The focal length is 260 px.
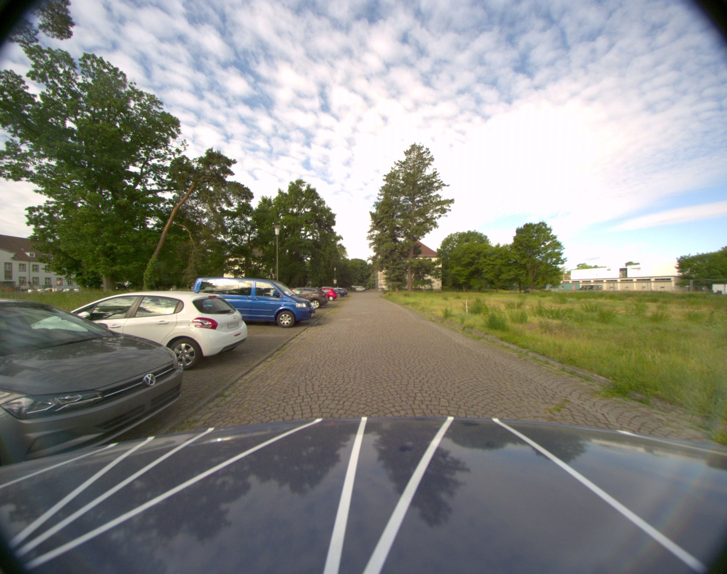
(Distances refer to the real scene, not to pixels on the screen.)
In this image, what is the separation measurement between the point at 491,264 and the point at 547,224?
39.6ft

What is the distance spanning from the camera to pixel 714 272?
77.1 meters

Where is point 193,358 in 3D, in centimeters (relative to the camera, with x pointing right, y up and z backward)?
(-321, -127, -476)

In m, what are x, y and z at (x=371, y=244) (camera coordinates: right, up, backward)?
(1.48, 9.98, -56.05)

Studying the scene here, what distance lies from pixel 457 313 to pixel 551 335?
6387 mm

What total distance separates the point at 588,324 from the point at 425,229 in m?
40.0

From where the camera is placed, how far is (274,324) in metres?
9.99

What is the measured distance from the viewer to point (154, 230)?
32.5 m

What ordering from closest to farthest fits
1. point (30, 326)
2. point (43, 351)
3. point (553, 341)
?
point (43, 351)
point (30, 326)
point (553, 341)

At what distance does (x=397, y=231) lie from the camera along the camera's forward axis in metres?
50.0

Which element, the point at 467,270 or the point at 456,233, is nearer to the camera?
the point at 467,270

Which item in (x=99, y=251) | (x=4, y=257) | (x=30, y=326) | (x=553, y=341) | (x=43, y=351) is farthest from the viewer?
(x=4, y=257)

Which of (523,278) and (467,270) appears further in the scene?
(467,270)

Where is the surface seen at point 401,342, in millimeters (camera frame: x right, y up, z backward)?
(1107, -1580, -7685)

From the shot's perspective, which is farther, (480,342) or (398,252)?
(398,252)

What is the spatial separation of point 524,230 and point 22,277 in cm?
12636

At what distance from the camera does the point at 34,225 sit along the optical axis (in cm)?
4216

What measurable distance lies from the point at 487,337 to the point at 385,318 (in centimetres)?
600

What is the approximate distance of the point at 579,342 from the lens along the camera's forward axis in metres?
6.84

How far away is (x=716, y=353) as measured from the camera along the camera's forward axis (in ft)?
20.5

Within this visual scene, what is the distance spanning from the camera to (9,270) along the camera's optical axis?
69433 millimetres

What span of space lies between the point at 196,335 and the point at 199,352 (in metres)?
0.33

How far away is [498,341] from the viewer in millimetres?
7545
